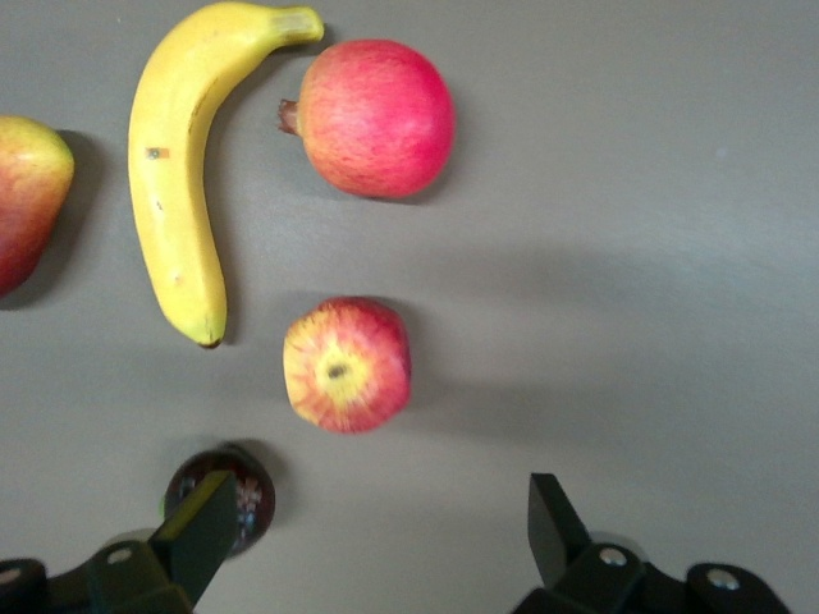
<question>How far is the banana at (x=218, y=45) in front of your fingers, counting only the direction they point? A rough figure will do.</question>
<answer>4 inches</answer>
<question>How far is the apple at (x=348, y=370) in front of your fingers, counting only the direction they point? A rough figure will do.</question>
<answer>3 inches</answer>
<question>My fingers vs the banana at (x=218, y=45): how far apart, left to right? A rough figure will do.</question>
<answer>Left by 3 inches</answer>
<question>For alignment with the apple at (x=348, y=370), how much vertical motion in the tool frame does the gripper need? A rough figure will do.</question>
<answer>Up by 1 inch</answer>
